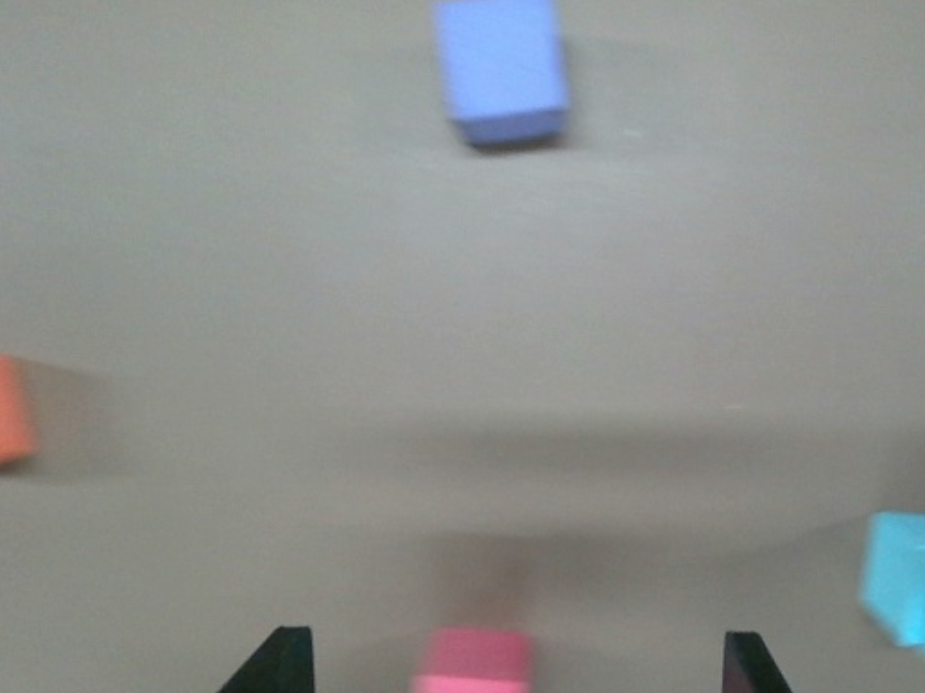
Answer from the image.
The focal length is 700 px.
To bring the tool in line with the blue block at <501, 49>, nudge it left.
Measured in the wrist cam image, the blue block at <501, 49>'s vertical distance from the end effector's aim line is 0.215m up.
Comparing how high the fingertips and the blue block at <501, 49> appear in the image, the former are lower.
